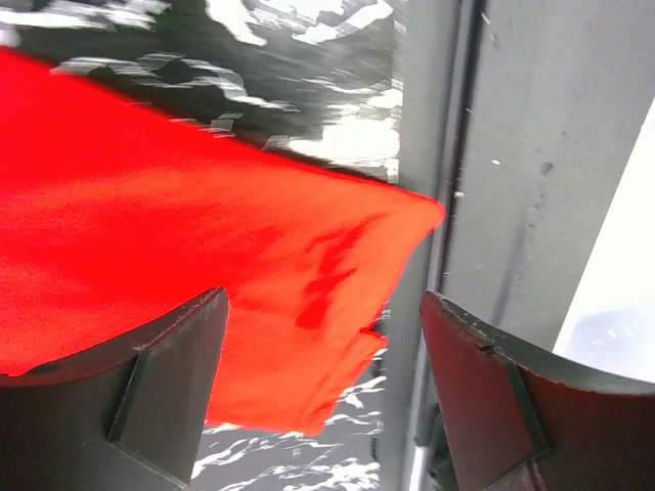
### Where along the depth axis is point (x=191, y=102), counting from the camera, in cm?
18.5 centimeters or so.

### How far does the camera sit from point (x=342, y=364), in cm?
Depth: 29.7 centimeters.

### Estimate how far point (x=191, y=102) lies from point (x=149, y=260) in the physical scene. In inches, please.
Around 3.6 inches, point to point.

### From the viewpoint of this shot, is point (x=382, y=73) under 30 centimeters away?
Yep

